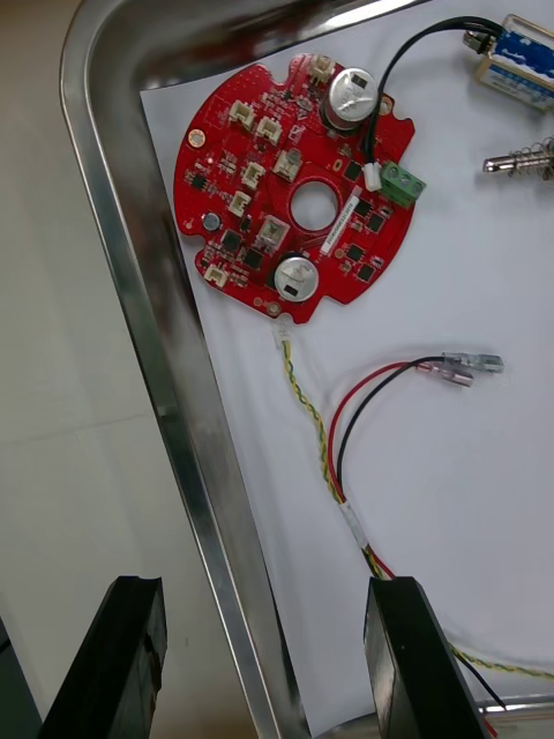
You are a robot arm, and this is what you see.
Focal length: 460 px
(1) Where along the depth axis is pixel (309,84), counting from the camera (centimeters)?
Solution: 16.0 cm
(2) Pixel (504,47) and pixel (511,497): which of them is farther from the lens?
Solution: pixel (511,497)
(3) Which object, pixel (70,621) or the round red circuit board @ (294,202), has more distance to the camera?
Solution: pixel (70,621)
